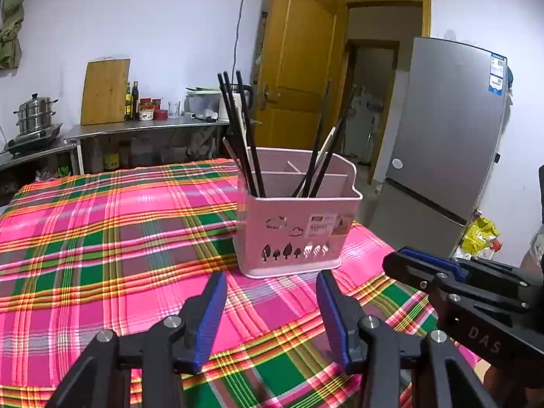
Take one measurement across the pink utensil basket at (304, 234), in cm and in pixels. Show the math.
Real size ~ 17.3 cm
Edge pixels: (292, 274), (303, 150)
Size in pixels = sqrt((303 - 292)**2 + (274 - 150)**2) = 124 px
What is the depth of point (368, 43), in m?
2.42
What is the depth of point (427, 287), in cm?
11.7
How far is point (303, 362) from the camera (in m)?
0.19
